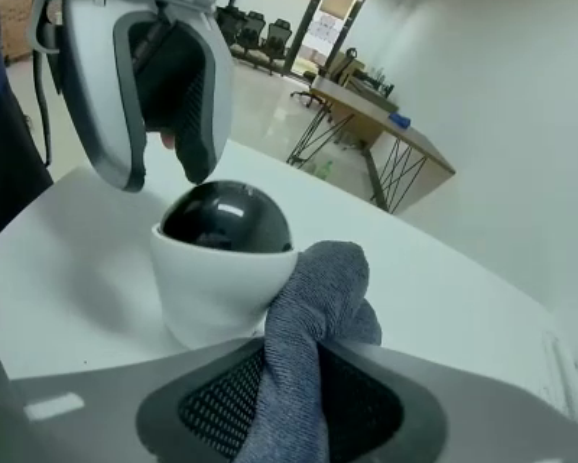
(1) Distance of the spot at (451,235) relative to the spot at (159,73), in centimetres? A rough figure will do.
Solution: 130
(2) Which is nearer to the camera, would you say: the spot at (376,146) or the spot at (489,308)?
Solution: spot at (489,308)
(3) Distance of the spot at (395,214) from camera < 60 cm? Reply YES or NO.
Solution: NO.
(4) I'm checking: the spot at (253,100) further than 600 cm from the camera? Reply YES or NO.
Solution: NO.
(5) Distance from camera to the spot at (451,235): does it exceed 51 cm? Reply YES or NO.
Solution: YES.
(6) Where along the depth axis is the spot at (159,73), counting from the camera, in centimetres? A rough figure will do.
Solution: 11
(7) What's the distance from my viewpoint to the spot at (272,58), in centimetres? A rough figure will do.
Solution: 366
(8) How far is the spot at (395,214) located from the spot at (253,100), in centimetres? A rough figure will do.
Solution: 218
